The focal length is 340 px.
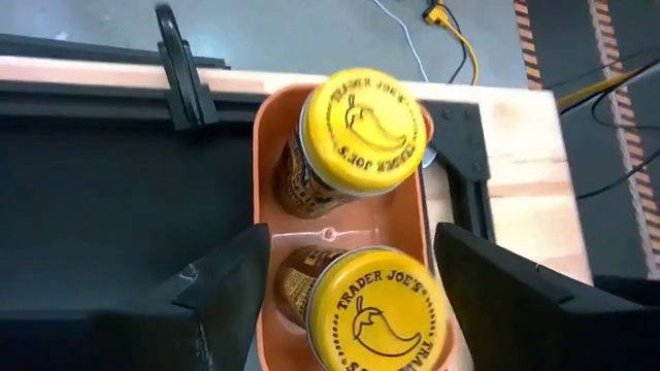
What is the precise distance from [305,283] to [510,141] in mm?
239

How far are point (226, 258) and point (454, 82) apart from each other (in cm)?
143.5

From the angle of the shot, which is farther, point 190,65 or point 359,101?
point 190,65

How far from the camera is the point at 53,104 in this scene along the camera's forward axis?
183mm

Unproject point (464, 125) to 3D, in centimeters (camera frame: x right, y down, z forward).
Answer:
(10.3, -4.4, 25.3)

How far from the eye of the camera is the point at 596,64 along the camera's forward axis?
1.612 meters

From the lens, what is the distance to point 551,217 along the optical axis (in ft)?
0.945

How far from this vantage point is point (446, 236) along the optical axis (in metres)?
0.099

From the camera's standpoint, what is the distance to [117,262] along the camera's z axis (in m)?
0.191

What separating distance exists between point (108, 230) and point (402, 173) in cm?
17.1

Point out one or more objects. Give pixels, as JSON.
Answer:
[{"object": "orange tray", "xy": [266, 155]}]

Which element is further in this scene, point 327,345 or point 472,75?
point 472,75

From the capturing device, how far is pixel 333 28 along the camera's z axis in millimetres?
1245

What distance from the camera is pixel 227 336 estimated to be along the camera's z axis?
0.072 metres

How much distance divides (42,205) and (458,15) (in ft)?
5.267

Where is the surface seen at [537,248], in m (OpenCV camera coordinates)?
(0.174, 0.054, 0.277)

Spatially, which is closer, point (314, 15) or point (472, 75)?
point (314, 15)

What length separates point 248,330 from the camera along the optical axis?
0.084m
